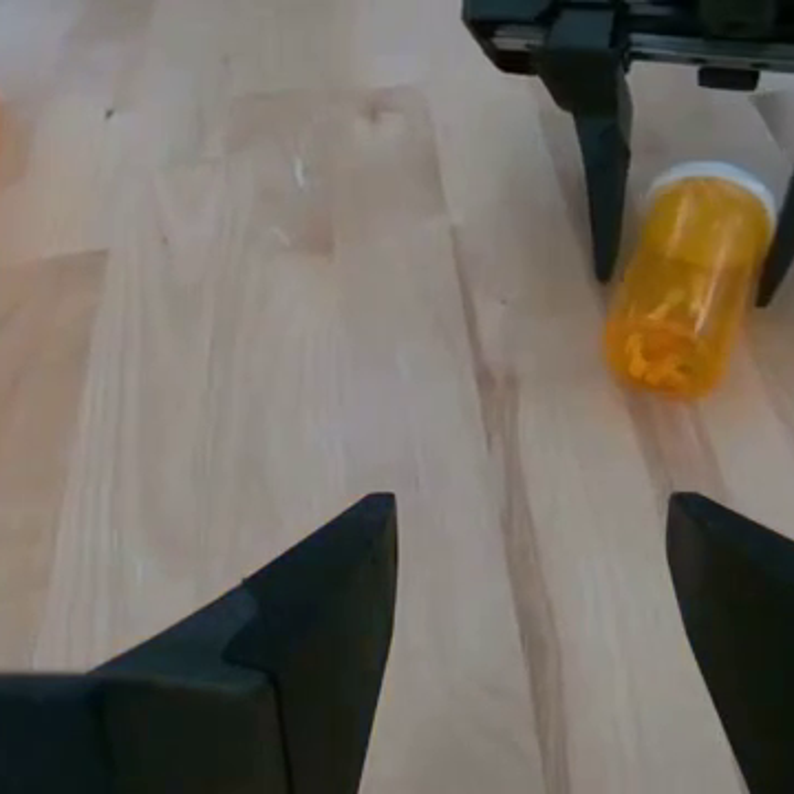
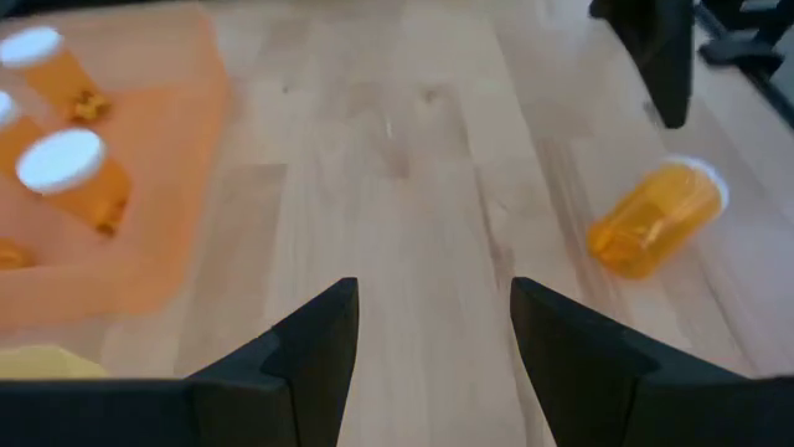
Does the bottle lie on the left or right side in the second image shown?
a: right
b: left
a
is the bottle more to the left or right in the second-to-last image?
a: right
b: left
a
